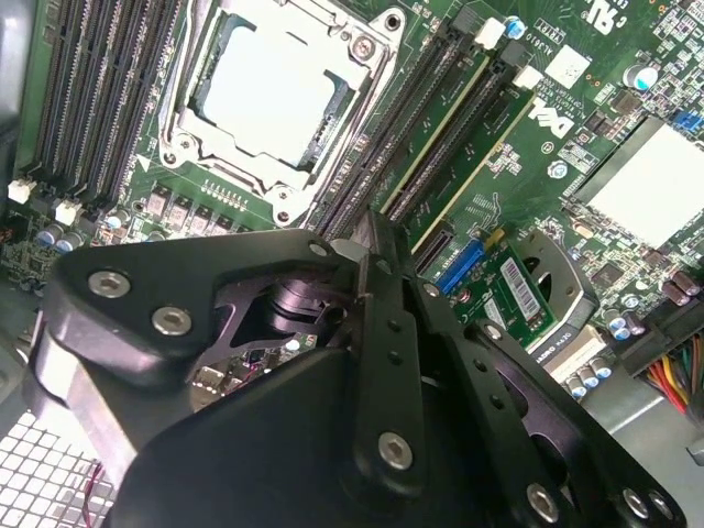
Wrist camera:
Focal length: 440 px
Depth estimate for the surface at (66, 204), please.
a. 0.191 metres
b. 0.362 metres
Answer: a.
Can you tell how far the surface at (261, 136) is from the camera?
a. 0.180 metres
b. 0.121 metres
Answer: a.
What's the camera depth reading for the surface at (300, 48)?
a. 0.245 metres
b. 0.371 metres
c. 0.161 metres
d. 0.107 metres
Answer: c.
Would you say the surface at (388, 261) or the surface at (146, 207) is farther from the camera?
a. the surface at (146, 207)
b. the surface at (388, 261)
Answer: a.
